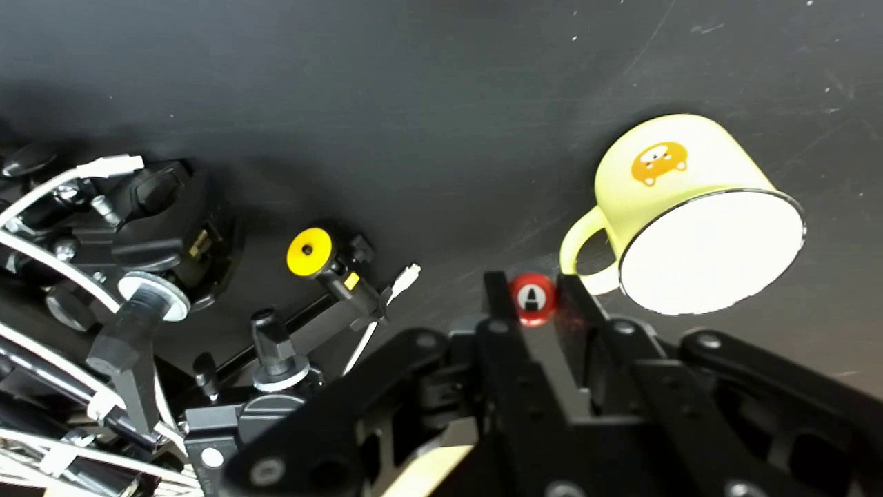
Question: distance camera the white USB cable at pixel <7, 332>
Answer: Relative to the camera, the white USB cable at pixel <7, 332> sits at a depth of 0.273 m.

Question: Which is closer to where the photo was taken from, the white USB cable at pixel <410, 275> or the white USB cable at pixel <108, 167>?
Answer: Between the white USB cable at pixel <410, 275> and the white USB cable at pixel <108, 167>, the lens is nearest to the white USB cable at pixel <108, 167>.

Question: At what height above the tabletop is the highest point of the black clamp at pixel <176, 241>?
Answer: The top of the black clamp at pixel <176, 241> is 0.144 m above the tabletop.

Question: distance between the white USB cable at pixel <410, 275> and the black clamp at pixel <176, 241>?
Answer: The direct distance between the white USB cable at pixel <410, 275> and the black clamp at pixel <176, 241> works out to 0.180 m.

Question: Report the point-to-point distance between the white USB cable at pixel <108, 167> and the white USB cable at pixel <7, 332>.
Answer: The white USB cable at pixel <108, 167> and the white USB cable at pixel <7, 332> sit about 0.105 m from each other.

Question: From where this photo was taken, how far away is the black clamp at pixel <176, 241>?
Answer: The camera depth at the black clamp at pixel <176, 241> is 0.253 m.

